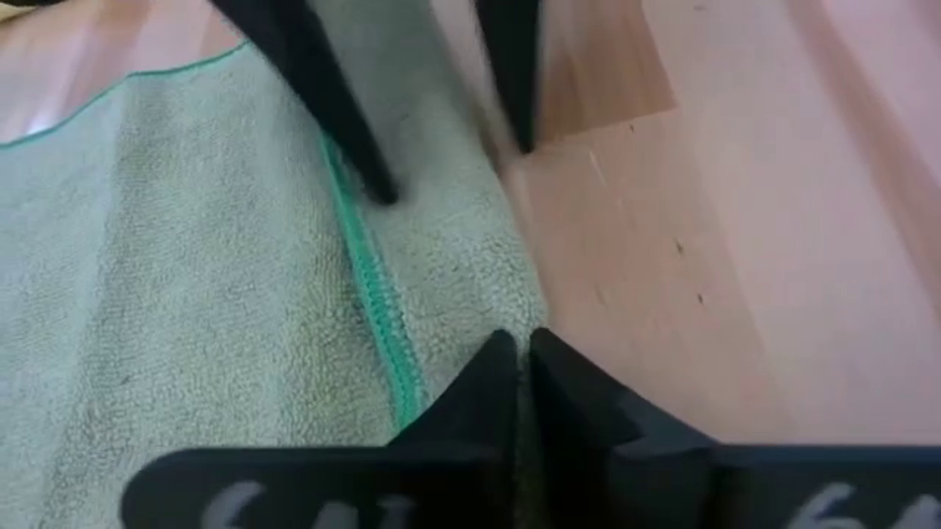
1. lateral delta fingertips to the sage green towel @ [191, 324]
9.2 cm left
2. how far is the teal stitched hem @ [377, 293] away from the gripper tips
3.9 cm
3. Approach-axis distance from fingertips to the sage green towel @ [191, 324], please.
2.6 cm
